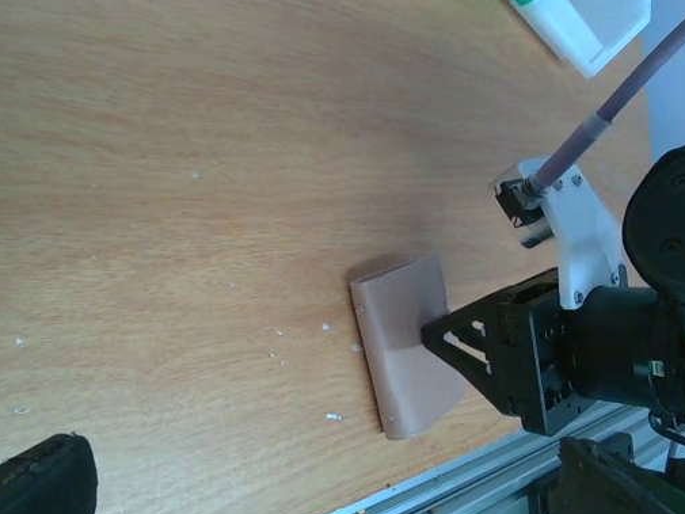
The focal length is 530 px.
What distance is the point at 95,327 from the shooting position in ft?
0.770

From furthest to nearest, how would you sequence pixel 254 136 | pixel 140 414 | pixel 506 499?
1. pixel 506 499
2. pixel 254 136
3. pixel 140 414

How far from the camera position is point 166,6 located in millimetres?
272

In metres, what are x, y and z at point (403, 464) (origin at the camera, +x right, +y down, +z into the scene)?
(0.042, 0.142, 0.359)

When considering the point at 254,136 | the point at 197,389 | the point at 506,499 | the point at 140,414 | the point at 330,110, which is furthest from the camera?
the point at 506,499

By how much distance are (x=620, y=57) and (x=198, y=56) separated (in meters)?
0.578

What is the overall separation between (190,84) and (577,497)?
260 mm

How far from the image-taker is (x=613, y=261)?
0.916 ft

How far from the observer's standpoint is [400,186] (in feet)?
1.246

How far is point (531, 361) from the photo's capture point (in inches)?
9.88

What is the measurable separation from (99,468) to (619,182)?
61.4 centimetres

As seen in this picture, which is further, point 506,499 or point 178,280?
point 506,499

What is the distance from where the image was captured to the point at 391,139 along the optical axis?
1.238 ft

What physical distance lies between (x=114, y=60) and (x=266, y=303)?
145 millimetres

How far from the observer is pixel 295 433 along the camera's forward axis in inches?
11.90

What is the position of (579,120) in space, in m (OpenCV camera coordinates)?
(0.250, -0.144, 0.574)

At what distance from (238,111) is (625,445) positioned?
52.9 centimetres

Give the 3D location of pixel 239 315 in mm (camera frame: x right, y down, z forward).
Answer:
(-56, 32, 284)

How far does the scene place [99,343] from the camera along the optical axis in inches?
9.25

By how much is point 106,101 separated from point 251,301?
4.86 inches

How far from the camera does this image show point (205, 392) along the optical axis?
26.8 centimetres

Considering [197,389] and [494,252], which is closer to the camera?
[197,389]

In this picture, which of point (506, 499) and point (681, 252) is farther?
point (506, 499)
